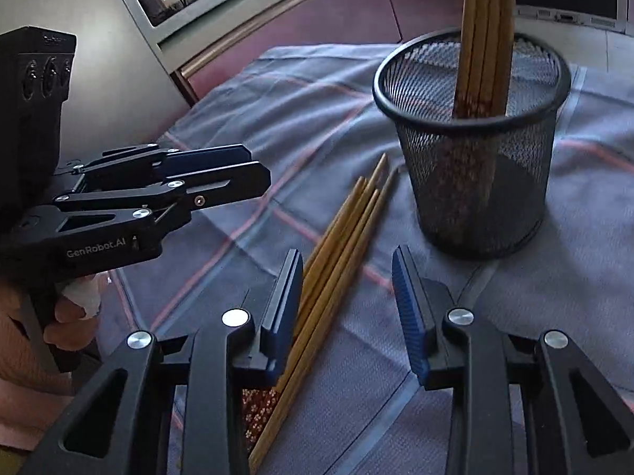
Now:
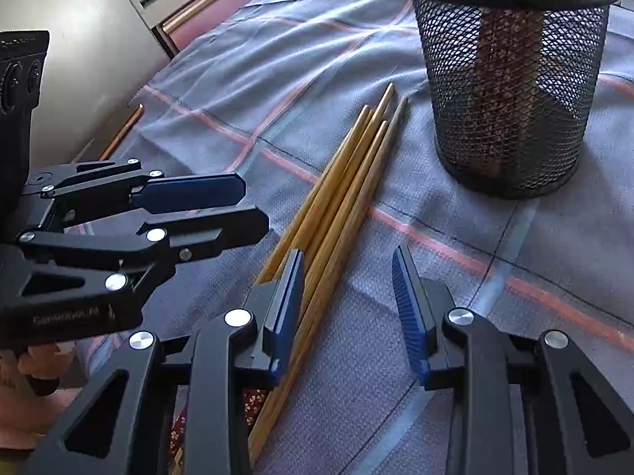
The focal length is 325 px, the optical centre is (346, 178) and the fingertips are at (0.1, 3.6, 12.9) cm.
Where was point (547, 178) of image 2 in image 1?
[505, 244]
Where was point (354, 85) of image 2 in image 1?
[354, 153]
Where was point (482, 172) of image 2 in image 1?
[450, 239]
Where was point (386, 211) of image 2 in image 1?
[373, 269]
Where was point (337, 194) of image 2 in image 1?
[335, 252]
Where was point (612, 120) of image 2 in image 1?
[576, 184]
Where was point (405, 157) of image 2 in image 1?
[391, 223]
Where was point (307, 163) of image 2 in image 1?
[312, 224]
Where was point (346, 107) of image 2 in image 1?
[346, 174]
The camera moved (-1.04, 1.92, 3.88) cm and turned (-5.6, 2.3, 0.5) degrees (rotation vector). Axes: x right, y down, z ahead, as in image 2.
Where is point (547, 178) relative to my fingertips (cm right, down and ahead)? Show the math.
Same point in image 1: (505, 244)
Lens distortion: too large to triangulate
Depth ≈ 12.6 cm
Right of the camera ≈ 9.1 cm
Down from the camera ≈ 0.0 cm
Offset = (right, down, depth) − fingertips = (9.1, 0.0, 12.6) − (0.1, 3.6, 12.9) = (9.0, -3.6, -0.3) cm
Between the fingers? no
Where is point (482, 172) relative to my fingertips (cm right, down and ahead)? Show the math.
Same point in image 1: (450, 239)
Lens distortion: small
With the camera's turn undone = (450, 239) rotated by (5.6, -2.3, -0.5) degrees = (435, 205)
Parallax in x = 435 − 482 = -47 px
Pixels from centre = 435 − 346 = 89 px
Depth = (focal length × move right − pixels from centre × move ahead) / parallax = (325 × (-1.04) − 89 × 3.88) / (-47) = (-338 − 345.32) / (-47) = -683.32 / (-47) = 14.5 cm
Right of the camera ≈ 6.5 cm
Down from the camera ≈ -0.3 cm
Offset = (right, down, depth) − fingertips = (6.5, -0.3, 14.5) − (0.1, 3.6, 12.9) = (6.4, -3.9, 1.6) cm
Between the fingers? no
